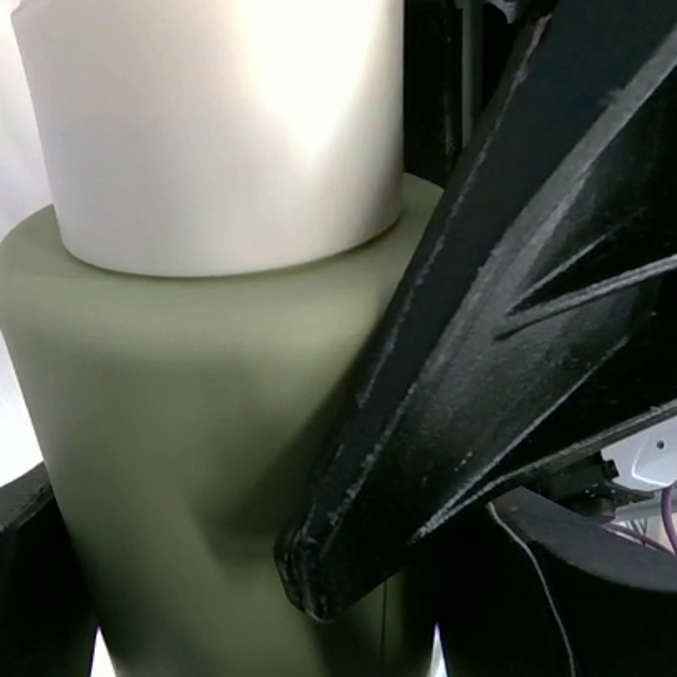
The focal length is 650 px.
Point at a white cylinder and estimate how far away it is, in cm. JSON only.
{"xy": [219, 95], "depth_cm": 6.5}
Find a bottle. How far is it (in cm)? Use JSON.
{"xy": [198, 294], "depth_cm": 7.0}
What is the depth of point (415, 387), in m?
0.07
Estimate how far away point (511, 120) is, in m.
0.06
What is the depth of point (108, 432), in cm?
7.6
